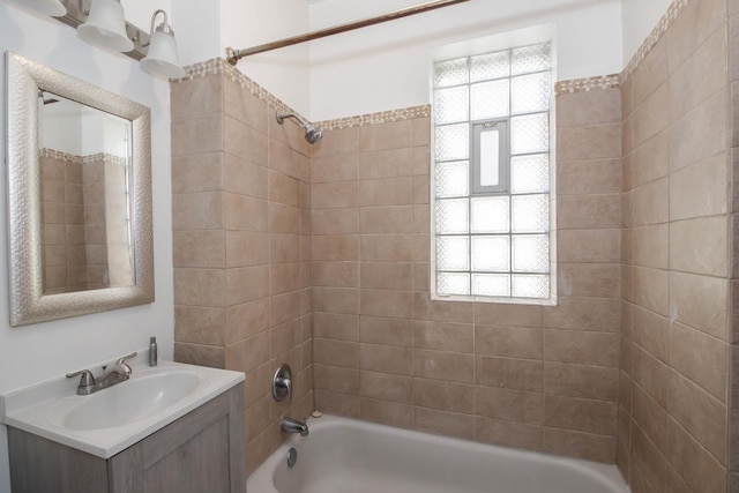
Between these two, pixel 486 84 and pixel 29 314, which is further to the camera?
pixel 486 84

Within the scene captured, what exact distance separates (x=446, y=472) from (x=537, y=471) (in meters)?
0.44

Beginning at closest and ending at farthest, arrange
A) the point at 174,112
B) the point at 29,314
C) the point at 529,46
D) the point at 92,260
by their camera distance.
the point at 29,314
the point at 92,260
the point at 174,112
the point at 529,46

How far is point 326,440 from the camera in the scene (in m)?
1.84

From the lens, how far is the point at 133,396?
44.5 inches

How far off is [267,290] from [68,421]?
2.58 feet

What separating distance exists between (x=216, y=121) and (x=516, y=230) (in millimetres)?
1557

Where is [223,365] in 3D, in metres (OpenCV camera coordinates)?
(-0.59, 0.48, 1.29)

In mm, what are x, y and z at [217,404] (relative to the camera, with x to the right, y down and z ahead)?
(-507, 528, 1073)

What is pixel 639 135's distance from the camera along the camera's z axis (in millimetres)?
1292

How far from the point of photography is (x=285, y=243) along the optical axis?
1.71 metres

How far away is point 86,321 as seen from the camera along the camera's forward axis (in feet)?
3.62

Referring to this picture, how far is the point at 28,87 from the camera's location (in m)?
0.95

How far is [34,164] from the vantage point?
96cm

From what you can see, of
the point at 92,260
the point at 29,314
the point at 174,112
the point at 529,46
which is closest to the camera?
the point at 29,314

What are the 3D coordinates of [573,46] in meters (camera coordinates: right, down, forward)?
(0.96, -0.94, 1.51)

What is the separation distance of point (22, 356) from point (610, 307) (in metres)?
2.19

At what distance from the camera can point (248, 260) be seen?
1.43 metres

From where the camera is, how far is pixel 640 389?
1.28 meters

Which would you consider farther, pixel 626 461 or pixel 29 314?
pixel 626 461

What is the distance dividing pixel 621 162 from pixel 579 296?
2.09 feet

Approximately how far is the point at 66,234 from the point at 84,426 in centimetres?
61
